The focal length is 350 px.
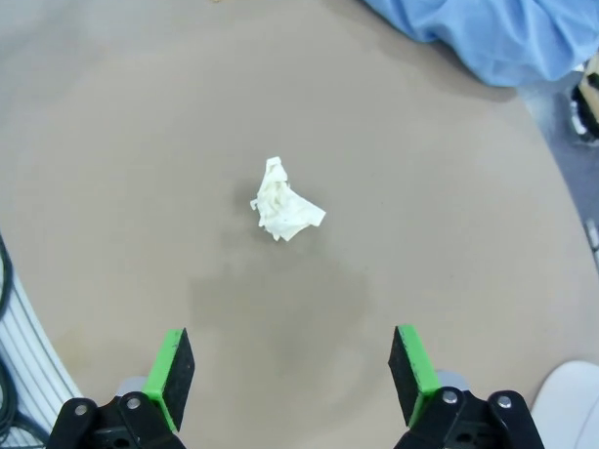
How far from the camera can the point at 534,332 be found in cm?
33.3

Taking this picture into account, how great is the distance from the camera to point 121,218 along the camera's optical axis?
0.306 metres

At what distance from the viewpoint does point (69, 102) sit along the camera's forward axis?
307 millimetres

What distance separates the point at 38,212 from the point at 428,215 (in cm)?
39.6

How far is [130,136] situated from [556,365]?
0.550 meters

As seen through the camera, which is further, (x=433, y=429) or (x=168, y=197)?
(x=168, y=197)

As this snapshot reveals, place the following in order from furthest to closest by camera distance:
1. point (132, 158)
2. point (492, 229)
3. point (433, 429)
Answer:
point (492, 229) > point (132, 158) > point (433, 429)

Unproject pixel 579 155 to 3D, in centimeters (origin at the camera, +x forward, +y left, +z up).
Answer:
(135.4, -139.9, 35.7)

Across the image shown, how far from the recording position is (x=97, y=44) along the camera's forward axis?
31.3 cm

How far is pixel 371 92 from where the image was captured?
1.088 feet

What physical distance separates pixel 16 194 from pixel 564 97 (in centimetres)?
206.5

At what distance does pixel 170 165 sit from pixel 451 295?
29.9 centimetres

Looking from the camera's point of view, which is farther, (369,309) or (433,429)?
(369,309)

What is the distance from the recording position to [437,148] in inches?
13.14

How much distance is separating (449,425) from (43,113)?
430mm

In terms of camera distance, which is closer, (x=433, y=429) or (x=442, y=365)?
(x=433, y=429)

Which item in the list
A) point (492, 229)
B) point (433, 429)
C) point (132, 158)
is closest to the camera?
point (433, 429)

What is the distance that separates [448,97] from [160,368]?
1.181 ft

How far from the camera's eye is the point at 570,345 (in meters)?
0.337

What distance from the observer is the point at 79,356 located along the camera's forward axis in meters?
0.294

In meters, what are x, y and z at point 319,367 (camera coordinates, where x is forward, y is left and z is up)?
(0.313, -0.018, -0.133)

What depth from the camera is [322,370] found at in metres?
0.313

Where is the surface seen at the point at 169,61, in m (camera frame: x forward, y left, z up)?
(0.318, 0.131, 0.167)
